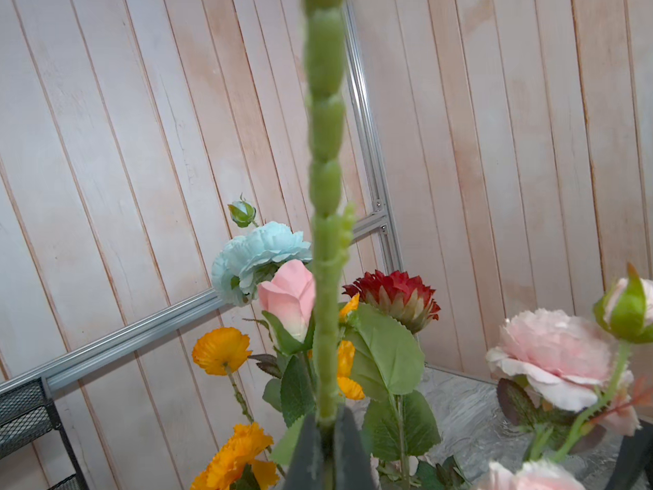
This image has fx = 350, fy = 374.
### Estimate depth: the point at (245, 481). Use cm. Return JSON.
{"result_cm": 26.0}

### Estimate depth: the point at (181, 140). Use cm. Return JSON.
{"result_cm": 58.2}

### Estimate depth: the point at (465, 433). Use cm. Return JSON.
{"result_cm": 66.5}

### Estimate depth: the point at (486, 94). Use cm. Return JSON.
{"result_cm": 68.1}

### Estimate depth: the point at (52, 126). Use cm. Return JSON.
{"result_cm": 46.5}

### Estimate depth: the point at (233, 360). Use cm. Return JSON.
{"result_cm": 37.2}

